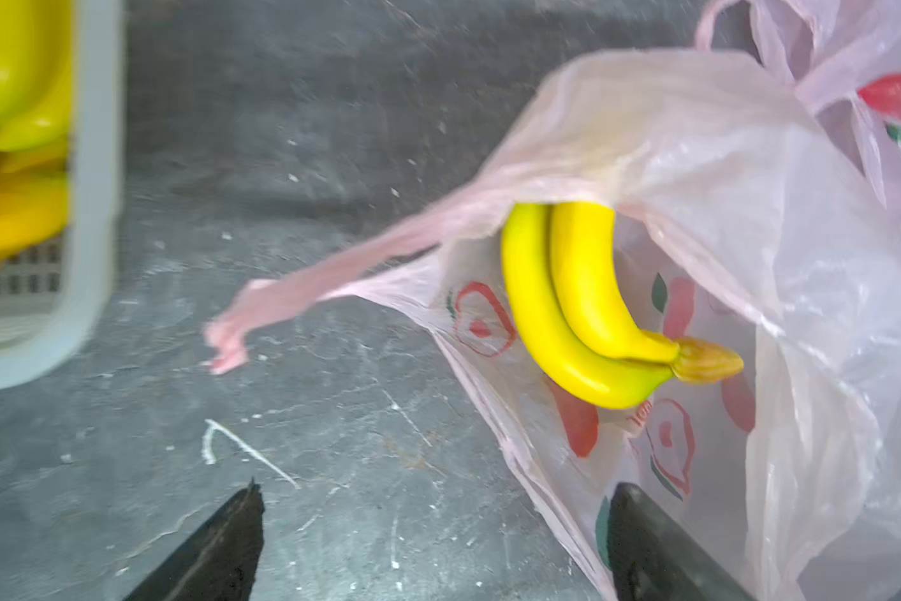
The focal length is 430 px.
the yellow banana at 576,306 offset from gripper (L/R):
Right by 8.2 cm.
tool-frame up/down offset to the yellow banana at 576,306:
Down by 4.2 cm.
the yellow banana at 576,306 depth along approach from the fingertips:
15.3 cm.
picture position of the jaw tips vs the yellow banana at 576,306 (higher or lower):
Lower.
